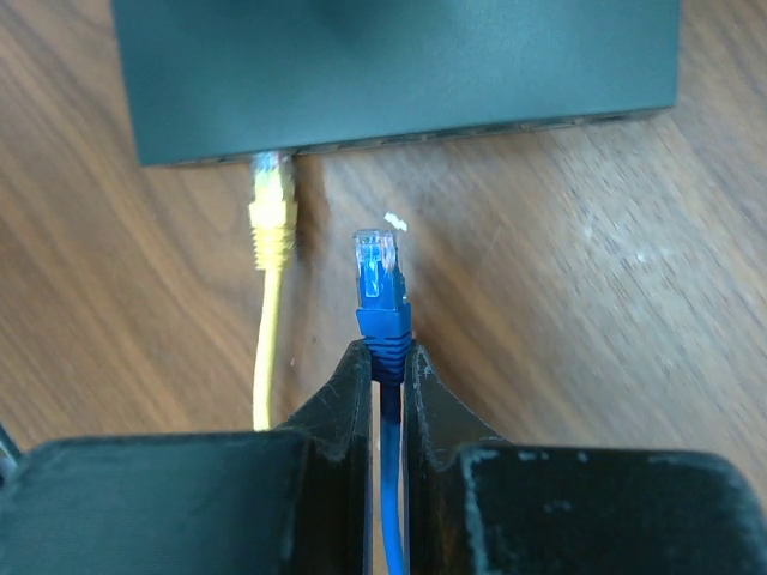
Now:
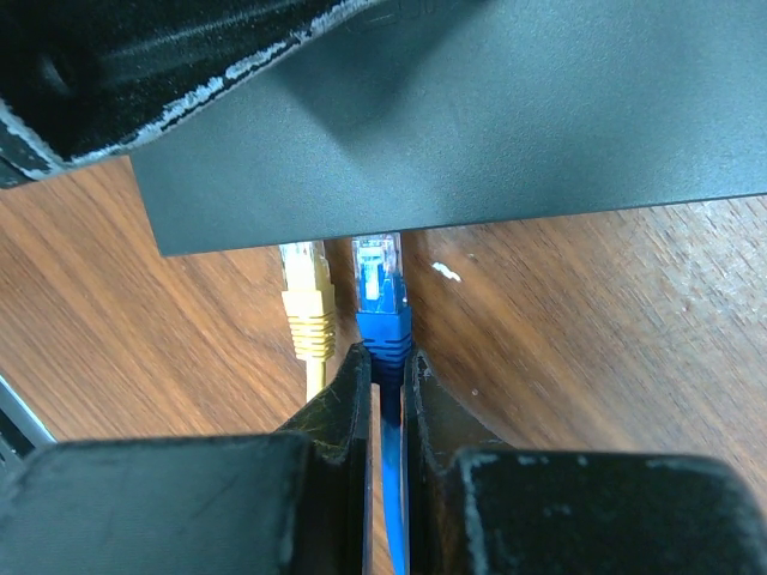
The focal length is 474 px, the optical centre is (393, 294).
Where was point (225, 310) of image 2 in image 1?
[190, 258]
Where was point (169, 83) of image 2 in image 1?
out of view
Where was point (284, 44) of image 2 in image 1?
moved
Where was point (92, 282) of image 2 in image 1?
[57, 229]
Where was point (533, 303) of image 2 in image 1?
[468, 251]
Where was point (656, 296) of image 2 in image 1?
[565, 245]
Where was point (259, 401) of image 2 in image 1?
[212, 350]
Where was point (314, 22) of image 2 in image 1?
out of view
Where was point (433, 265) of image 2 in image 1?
[384, 216]
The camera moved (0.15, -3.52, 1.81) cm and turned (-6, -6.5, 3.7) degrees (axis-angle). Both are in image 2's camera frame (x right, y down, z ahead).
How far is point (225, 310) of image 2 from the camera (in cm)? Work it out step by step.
Same point in image 1: (190, 258)
Lens distortion: small
With the camera's turn undone = (190, 258) rotated by (6, 6.5, -3.7) degrees = (246, 221)
Disparity in y = 221 - 310 = -89 px
Pixels from centre = 221 - 294 = -73 px
Depth = (focal length * move down - pixels from centre * move ahead) / disparity = (474 * (-3.52) - (-73) * 1.81) / (-89) = (-1668.48 - (-132.13)) / (-89) = -1536.35 / (-89) = 17.3 cm
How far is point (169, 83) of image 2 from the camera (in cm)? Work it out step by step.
Same point in image 1: out of view, so can't triangulate
Estimated depth ≈ 6.7 cm
